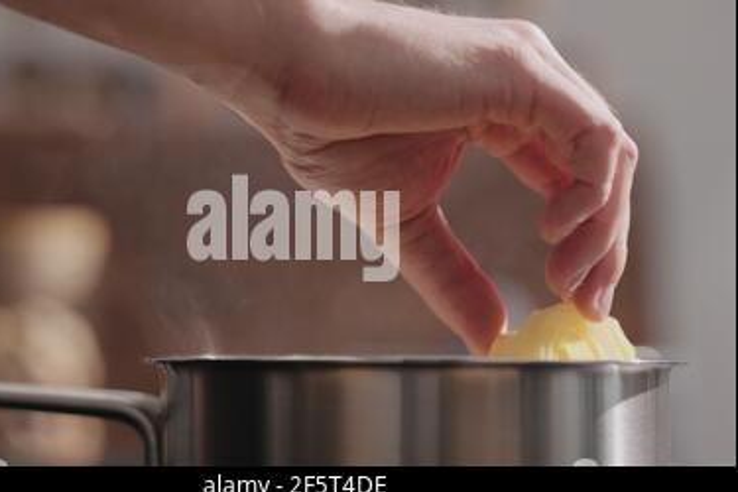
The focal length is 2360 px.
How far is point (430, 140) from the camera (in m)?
0.84
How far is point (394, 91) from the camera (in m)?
0.78
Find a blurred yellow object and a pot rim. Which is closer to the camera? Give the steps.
Blurred yellow object: pixel (563, 337), depth ≈ 78.7 cm
Pot rim: pixel (398, 359), depth ≈ 69.6 cm
Compare the depths: 69.6 < 78.7
Closer: pot rim
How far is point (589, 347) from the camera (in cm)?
78.7
